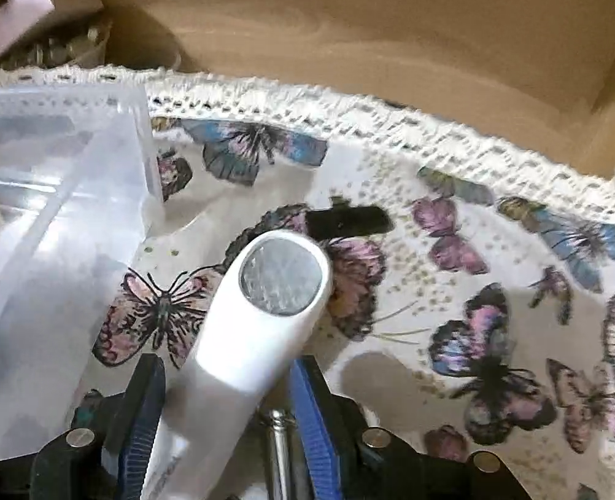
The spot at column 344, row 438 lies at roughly 7.8 centimetres from the camera.
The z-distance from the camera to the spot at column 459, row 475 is 7.0 centimetres.
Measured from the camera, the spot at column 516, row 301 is 18.6 centimetres away.
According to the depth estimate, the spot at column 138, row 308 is 15.0 centimetres from the camera.
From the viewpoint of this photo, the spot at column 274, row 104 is 22.6 centimetres away.
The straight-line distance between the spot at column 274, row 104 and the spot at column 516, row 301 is 18.3 centimetres.
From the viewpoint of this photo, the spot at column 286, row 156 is 21.8 centimetres away.
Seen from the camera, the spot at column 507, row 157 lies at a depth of 23.1 centimetres.
